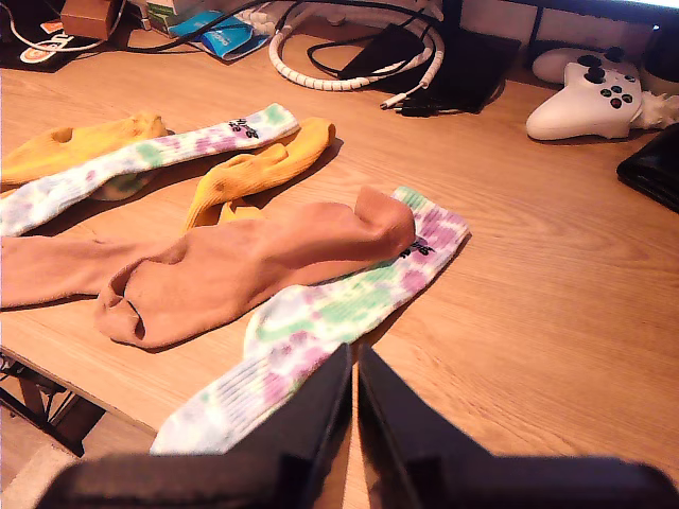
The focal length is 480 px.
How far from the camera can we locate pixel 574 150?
1.595 feet

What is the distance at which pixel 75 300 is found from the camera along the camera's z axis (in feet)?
1.31

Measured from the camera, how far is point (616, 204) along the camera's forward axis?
16.90 inches

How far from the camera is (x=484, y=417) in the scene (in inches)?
12.18

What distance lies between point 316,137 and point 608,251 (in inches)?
11.20

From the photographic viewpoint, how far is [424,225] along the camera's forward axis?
405mm

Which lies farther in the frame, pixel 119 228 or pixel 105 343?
pixel 119 228

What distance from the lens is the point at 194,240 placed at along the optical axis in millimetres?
396

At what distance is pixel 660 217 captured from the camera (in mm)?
414

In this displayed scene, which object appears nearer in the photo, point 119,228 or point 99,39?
point 119,228

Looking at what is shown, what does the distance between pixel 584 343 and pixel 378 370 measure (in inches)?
11.07

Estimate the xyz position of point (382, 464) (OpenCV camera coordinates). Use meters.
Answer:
(0.007, 0.039, 0.091)

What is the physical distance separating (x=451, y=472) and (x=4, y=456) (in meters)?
1.34

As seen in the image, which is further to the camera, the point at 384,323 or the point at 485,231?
the point at 485,231

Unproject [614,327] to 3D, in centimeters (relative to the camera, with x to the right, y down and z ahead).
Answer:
(19.2, 5.0, 34.6)

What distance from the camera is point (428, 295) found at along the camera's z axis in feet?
1.24

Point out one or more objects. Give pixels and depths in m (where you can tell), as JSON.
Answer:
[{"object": "overhanging blotchy sock", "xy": [330, 319], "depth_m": 0.356}, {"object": "black pouch", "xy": [653, 163], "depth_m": 0.428}, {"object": "white game controller", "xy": [589, 101], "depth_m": 0.473}, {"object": "coiled white cable", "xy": [350, 64]}]

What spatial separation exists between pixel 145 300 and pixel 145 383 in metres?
0.07
